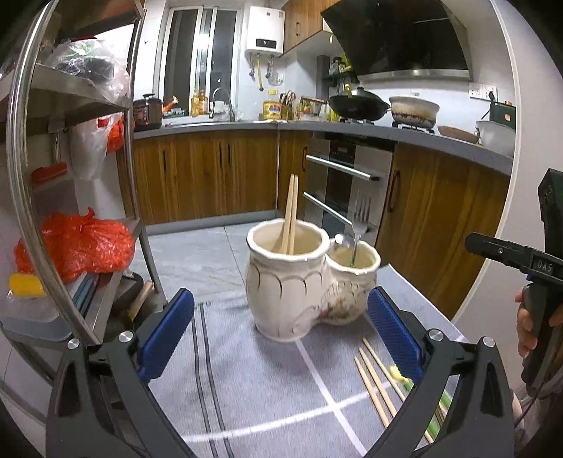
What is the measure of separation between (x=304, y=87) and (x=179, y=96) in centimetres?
118.1

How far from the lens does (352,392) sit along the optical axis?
7.09 inches

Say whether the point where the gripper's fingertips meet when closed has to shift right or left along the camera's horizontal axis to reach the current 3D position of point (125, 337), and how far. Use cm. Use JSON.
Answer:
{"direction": "left", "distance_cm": 5.9}

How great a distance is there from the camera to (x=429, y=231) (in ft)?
1.76

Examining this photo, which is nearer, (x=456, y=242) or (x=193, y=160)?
(x=456, y=242)

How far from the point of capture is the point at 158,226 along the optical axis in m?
1.47

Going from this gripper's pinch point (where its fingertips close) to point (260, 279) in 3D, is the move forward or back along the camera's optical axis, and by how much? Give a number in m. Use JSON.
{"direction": "forward", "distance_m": 0.076}

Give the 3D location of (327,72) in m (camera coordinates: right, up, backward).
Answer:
(0.439, 1.421, -1.532)

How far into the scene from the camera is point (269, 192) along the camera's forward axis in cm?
168.6

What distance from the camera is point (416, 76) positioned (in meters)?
0.83

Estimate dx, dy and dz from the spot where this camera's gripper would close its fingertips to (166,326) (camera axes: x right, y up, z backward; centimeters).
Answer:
(-4.8, -0.6, 5.3)

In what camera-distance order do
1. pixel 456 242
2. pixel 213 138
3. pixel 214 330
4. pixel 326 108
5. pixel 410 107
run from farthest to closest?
pixel 326 108 → pixel 213 138 → pixel 410 107 → pixel 456 242 → pixel 214 330

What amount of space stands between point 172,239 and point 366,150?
4.533 feet

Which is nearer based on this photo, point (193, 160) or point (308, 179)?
point (308, 179)

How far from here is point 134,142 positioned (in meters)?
1.14

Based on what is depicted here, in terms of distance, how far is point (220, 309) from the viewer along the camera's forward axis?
0.29 meters

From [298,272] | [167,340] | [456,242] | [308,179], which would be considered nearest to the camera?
[167,340]

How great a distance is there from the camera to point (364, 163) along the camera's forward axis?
0.77 meters

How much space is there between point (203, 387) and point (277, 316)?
11.8cm

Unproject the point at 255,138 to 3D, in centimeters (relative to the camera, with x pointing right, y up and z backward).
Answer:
(-16.8, 66.6, -146.4)

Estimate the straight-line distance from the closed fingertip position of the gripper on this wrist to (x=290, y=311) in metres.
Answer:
0.09

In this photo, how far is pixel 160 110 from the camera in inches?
49.64

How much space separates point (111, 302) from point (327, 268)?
0.45m

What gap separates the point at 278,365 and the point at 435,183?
59.9 cm

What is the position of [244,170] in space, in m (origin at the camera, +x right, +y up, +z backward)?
(-0.251, 0.444, -1.538)

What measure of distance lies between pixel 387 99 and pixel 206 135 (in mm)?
1268
